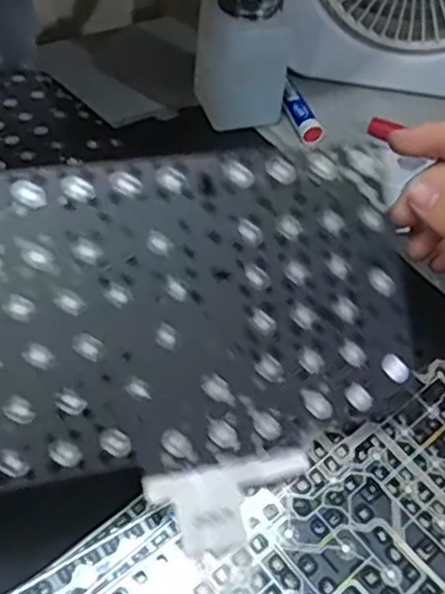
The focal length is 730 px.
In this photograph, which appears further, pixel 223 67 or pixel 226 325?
pixel 223 67

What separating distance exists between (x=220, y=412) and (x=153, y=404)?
1.08 inches

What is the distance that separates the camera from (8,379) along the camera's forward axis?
0.28m

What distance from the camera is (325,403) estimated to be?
1.003 feet

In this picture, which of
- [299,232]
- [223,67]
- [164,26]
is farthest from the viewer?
[164,26]

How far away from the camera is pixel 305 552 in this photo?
0.29 meters

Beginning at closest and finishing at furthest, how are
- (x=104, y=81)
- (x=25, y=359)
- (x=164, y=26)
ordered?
(x=25, y=359)
(x=104, y=81)
(x=164, y=26)

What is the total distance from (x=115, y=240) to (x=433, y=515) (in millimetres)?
175

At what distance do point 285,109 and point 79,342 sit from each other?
1.038 ft

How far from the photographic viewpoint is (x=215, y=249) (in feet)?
0.99

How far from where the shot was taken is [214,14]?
1.612 ft

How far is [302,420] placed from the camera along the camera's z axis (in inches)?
11.95

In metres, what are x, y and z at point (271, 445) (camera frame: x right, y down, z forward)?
(0.020, 0.061, 0.299)

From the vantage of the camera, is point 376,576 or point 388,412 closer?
point 376,576

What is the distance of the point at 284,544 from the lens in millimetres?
289

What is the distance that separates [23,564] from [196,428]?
0.321ft

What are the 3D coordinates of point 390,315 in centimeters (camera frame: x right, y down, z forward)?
(7.3, 0.8, 31.6)

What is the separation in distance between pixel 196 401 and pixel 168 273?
5.3cm

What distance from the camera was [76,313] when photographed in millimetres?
288

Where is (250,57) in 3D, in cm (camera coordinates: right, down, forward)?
(1.9, -16.4, 50.2)

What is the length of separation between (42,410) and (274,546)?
0.345ft

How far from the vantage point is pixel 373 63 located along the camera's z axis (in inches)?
22.25

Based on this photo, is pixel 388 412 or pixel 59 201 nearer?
pixel 59 201
